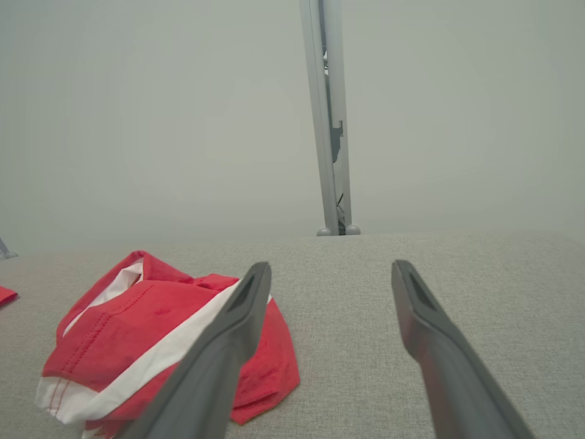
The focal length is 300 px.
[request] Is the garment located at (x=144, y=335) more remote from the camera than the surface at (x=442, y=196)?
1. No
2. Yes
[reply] 1.
